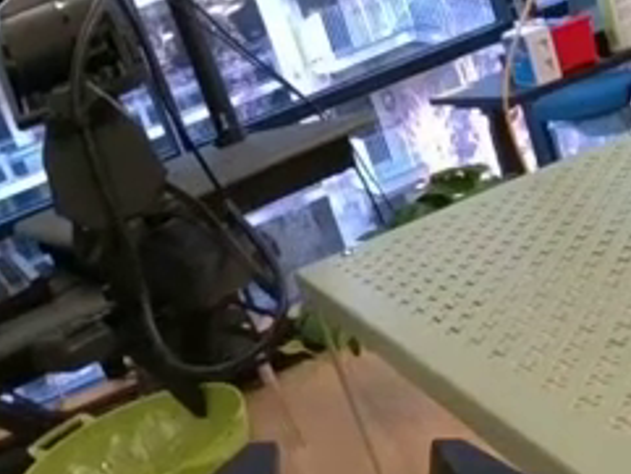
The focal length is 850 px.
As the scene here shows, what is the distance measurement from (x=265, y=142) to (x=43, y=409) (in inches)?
26.82

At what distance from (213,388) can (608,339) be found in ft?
1.226

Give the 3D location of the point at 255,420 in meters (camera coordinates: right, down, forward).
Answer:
(-0.048, 0.147, 0.670)

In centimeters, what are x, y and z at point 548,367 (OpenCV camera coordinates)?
(6.3, 3.6, 22.8)

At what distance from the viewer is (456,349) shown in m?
0.262

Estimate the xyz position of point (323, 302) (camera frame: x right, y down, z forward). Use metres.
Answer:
(0.003, 0.031, 0.389)

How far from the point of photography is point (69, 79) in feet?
1.605

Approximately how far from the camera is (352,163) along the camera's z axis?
1195 millimetres

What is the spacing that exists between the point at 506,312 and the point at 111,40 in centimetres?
33.3

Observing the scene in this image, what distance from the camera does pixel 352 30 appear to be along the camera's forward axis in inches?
145.49

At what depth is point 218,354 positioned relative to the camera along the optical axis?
587 mm

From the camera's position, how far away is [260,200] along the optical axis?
1136mm

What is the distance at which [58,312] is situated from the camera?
105.5cm

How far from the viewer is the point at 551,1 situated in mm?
3687

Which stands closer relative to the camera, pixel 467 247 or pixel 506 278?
pixel 506 278

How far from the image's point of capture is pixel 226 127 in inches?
61.38

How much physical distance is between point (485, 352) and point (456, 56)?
3.542m

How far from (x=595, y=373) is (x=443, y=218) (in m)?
0.218

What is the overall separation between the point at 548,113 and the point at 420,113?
52.7 cm
